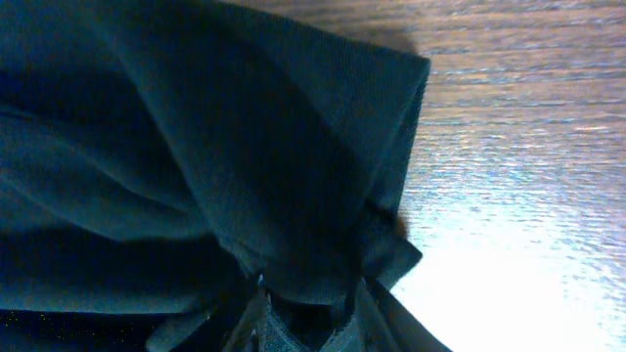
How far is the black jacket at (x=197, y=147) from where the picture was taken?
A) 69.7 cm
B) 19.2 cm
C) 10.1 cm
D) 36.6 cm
C
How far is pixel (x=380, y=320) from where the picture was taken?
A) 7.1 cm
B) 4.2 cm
A
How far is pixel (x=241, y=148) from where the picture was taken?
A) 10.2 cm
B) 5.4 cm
A
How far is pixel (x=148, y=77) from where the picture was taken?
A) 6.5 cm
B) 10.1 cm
B
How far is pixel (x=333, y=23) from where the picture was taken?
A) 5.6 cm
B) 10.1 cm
B
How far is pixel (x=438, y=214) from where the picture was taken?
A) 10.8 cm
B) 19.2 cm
A
